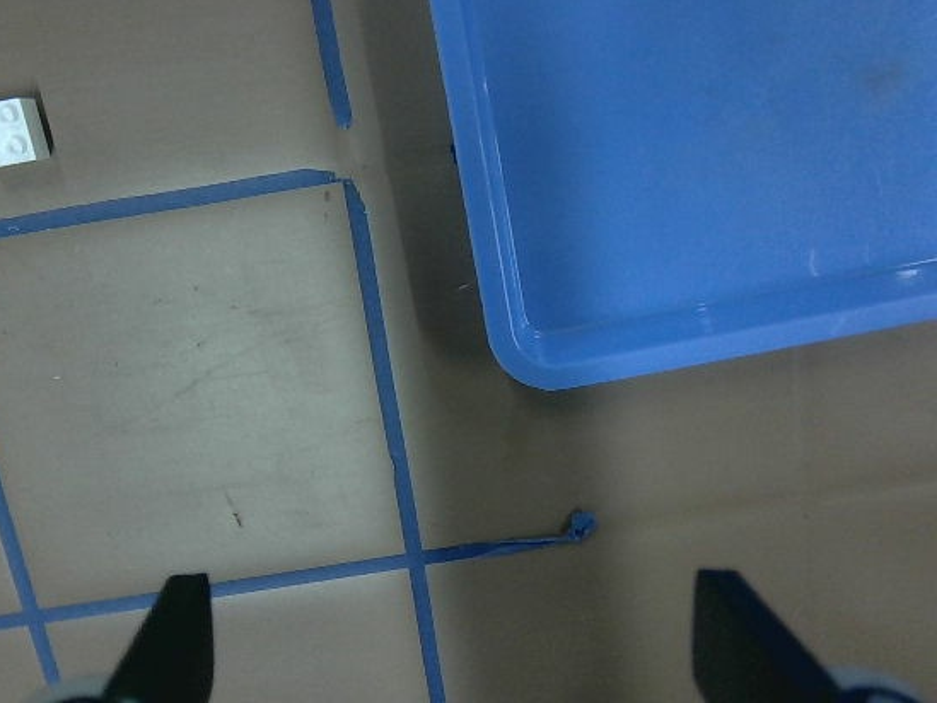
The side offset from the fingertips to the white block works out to 21 cm to the left.
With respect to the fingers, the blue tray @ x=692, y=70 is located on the right.
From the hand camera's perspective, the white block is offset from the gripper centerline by 11 cm up.
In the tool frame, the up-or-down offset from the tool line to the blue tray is 15 cm up.
